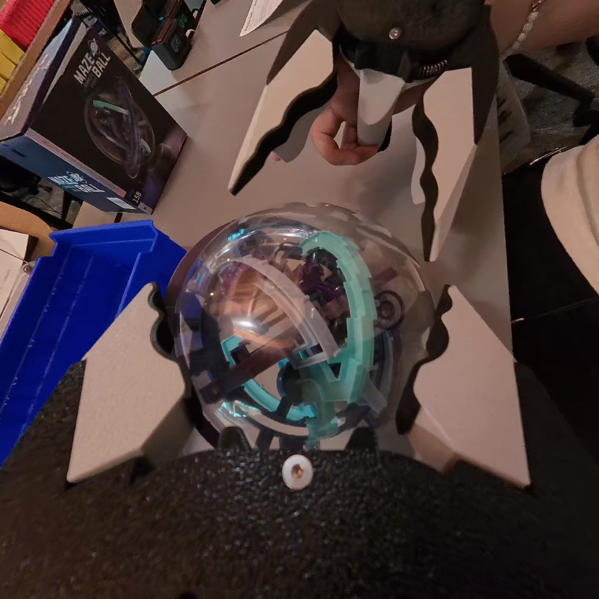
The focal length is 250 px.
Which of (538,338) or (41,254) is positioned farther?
(41,254)

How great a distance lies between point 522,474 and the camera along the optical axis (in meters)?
0.05

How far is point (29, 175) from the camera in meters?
1.80

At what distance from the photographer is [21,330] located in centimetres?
31.0

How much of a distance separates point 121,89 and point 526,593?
0.56 meters

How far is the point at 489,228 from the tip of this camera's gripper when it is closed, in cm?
17.9

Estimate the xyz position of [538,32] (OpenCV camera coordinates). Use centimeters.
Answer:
(18.3, -20.5, 19.3)

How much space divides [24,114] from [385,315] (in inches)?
18.89

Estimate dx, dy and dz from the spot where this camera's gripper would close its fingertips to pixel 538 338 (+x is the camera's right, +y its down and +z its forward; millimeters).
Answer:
(226, 51, 85)

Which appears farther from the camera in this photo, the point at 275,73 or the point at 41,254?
the point at 41,254

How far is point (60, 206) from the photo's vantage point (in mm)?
2454

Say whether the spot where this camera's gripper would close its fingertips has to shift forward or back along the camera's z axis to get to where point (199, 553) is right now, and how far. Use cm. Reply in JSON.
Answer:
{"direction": "back", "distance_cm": 11.2}

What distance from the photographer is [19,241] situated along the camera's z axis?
31.8cm

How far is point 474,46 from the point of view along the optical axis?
0.439ft

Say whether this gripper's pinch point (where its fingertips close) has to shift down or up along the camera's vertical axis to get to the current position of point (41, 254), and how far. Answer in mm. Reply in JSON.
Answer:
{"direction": "up", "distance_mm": 47}

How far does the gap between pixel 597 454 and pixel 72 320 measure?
0.58 metres

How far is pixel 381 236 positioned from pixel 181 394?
0.12 metres

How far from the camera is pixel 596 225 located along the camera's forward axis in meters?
0.23

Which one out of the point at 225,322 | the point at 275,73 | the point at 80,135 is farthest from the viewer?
the point at 80,135

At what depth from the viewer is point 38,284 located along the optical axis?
32.2cm

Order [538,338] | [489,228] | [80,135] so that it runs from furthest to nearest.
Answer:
[80,135], [538,338], [489,228]

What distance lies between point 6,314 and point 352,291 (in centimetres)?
43.1

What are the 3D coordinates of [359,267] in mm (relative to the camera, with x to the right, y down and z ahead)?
(27, -14, 113)

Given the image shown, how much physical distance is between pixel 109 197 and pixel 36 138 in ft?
0.37

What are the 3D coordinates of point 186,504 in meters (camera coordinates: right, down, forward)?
(-0.020, 0.037, 0.045)

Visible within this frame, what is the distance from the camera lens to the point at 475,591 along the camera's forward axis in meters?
0.04
